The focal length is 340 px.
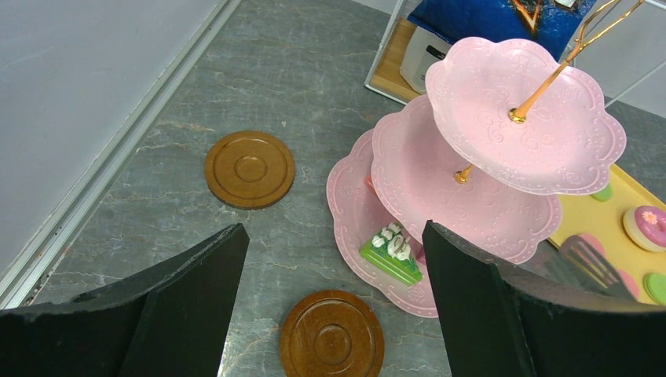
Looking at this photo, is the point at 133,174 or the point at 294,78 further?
the point at 294,78

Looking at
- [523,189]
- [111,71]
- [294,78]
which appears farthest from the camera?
[294,78]

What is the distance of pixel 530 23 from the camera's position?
0.352m

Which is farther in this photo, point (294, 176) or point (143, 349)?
point (294, 176)

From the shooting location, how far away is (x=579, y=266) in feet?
1.506

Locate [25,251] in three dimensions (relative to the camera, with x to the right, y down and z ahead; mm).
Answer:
(-345, 69, 371)

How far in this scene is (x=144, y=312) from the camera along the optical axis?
0.068m

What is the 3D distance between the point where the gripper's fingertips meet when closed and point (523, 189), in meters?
0.157

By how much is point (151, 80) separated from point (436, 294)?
1.709 ft

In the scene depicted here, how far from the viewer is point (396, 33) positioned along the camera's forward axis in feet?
1.925

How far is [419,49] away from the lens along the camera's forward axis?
19.31 inches

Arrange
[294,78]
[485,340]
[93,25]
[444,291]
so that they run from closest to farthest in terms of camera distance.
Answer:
[485,340]
[444,291]
[93,25]
[294,78]

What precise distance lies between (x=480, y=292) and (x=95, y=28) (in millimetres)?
469

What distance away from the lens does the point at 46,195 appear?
1.258 feet

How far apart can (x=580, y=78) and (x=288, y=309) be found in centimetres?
34.8

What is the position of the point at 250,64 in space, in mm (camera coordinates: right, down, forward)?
(-132, -189, 512)

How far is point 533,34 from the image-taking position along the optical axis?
35.6cm

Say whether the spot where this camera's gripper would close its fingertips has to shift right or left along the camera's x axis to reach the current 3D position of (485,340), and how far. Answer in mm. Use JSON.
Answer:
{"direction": "right", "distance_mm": 42}

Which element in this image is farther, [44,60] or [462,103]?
[44,60]

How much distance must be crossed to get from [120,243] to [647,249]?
690 mm

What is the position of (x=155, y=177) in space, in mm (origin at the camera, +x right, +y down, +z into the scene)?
(-218, -14, 400)

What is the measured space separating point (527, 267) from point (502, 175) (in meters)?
0.272

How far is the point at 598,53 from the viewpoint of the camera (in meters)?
0.605

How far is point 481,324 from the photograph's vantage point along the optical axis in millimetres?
94

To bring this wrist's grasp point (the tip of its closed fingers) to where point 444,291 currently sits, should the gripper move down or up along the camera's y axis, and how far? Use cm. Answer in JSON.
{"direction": "down", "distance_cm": 1.9}

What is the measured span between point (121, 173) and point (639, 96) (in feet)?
2.932

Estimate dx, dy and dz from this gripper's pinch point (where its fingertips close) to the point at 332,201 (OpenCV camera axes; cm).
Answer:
(-0.5, -0.4, 26.3)
